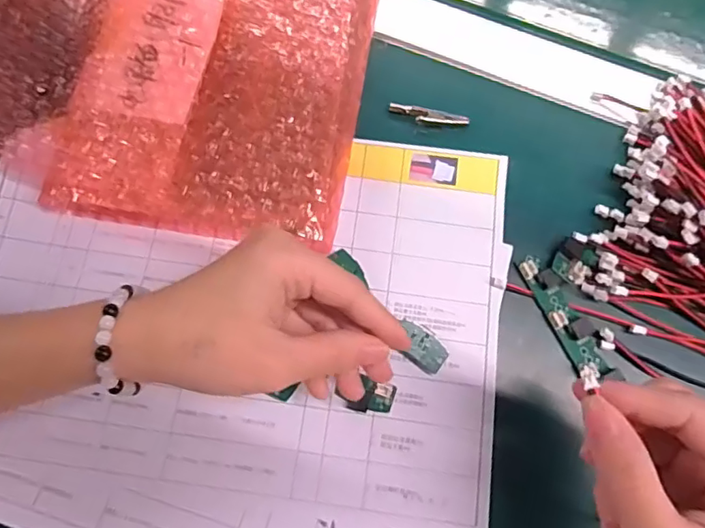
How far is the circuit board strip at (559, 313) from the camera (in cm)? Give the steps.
Edge pixels: (527, 256), (600, 383)
Actual span ≈ 8.1 cm
Span in the image = √((600 - 527)² + (383 - 256)²) = 146 px
Focal length ≈ 540 px
Distance from the camera = focal length · actual span / span in the image = 540 · 8.1 / 146 = 30.0 cm
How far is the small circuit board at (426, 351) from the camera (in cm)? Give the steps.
Edge pixels: (399, 320), (448, 356)
Actual span ≈ 3.2 cm
Span in the image = √((448 - 399)² + (356 - 320)²) = 61 px
Distance from the camera = focal length · actual span / span in the image = 540 · 3.2 / 61 = 28.3 cm
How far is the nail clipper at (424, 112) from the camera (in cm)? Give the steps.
Edge pixels: (388, 107), (467, 125)
Actual span ≈ 5.1 cm
Span in the image = √((467 - 388)² + (125 - 107)²) = 81 px
Distance from the camera = focal length · actual span / span in the image = 540 · 5.1 / 81 = 34.0 cm
